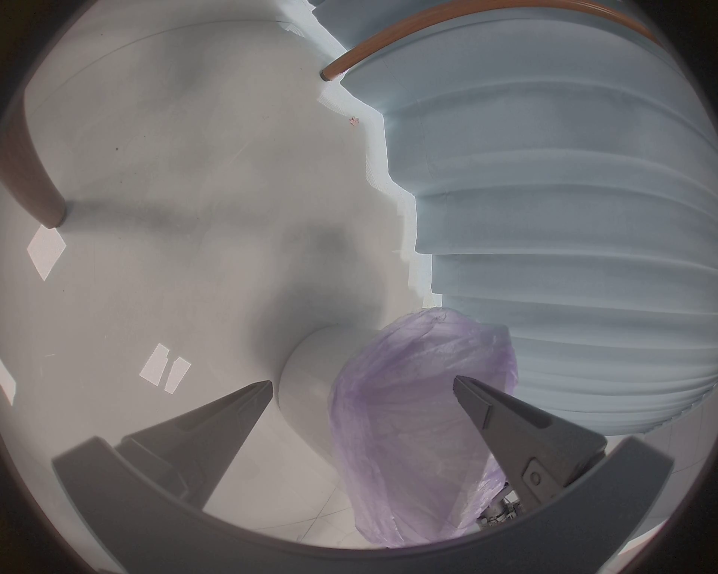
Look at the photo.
sensor-to-spot at pixel (x=310, y=117) distance (cm) = 23
the spot at pixel (x=243, y=185) to the spot at pixel (x=500, y=167) straight line (cm) = 41
the spot at pixel (x=500, y=167)/the spot at pixel (x=528, y=377) farther from lens = spot at pixel (x=528, y=377)
further back: the spot at pixel (x=243, y=185) or the spot at pixel (x=347, y=113) = spot at pixel (x=347, y=113)
the spot at pixel (x=454, y=165) camera range (cm) = 30
camera-to-spot at pixel (x=307, y=329) distance (cm) = 27
